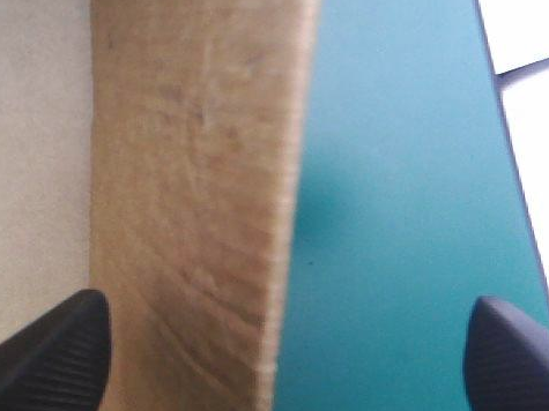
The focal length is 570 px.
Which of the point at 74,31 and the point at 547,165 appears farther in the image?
the point at 547,165

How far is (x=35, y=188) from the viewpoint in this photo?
184 mm

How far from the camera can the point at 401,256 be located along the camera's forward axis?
0.222m

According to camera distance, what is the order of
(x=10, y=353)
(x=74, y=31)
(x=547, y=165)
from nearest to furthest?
(x=10, y=353) → (x=74, y=31) → (x=547, y=165)

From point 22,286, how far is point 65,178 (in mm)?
39

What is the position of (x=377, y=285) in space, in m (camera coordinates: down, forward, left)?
(0.031, 0.223, -0.040)

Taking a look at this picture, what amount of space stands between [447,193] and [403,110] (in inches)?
1.45

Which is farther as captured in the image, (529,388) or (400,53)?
(400,53)

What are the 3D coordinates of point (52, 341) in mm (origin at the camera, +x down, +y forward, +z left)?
(22, 96, 37)

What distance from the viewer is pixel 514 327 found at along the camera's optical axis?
103 mm

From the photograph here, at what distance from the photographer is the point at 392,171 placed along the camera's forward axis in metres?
0.215

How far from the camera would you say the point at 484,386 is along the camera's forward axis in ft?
0.371

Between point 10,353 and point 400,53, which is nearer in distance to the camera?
point 10,353

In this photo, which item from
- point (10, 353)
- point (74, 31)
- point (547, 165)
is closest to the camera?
point (10, 353)

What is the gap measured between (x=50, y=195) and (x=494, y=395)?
0.142m

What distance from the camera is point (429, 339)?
0.230 m

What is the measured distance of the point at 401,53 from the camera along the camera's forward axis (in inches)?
8.13

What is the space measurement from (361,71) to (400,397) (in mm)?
131

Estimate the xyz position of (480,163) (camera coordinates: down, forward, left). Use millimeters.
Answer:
(-16, 218, -79)

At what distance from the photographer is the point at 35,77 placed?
0.178 metres

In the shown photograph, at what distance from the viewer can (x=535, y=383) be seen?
3.69 inches

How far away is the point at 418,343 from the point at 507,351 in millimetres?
131

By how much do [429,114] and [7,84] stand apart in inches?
5.69
